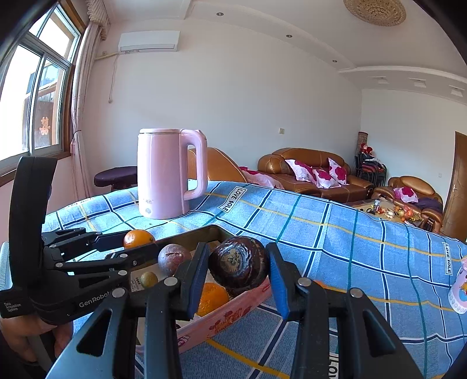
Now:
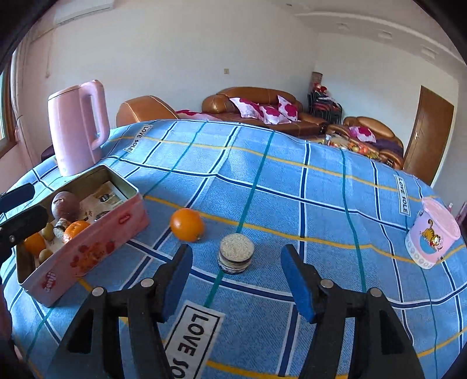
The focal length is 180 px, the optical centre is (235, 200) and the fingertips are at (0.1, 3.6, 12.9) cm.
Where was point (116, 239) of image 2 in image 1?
[253, 304]
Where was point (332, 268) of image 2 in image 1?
[405, 320]
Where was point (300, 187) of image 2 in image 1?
[379, 260]
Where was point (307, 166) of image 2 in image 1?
[383, 242]
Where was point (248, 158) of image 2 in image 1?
[342, 235]
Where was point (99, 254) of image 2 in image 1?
[236, 317]
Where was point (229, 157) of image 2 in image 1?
[327, 234]
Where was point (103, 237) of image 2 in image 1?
[246, 303]
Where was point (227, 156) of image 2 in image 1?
[325, 232]
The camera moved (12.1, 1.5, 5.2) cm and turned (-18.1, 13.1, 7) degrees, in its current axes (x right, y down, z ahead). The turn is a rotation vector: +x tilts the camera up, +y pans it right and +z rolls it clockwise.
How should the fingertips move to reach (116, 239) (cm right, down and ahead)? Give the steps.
Same point in image 1: (253, 304)
Lens distortion: too large to triangulate
Depth by eye ≈ 16.8 cm
Right of the camera ≈ -13.6 cm
Down from the camera ≈ 4.4 cm
From the fingertips = (right, down, depth) - fingertips = (-13.6, 4.4, 16.8) - (0.1, 3.6, 12.9) = (-13.7, 0.8, 3.9) cm
Between the fingers? no
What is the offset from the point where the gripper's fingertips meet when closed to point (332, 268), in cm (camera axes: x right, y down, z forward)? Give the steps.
Same point in image 1: (405, 320)
Lens distortion: too large to triangulate
Depth by eye ≈ 16.7 cm
Right of the camera ≈ 10.6 cm
Down from the camera ≈ 7.5 cm
From the fingertips = (right, down, depth) - fingertips = (10.6, 7.5, 16.7) - (0.1, 3.6, 12.9) = (10.5, 3.9, 3.8) cm
Between the fingers? no
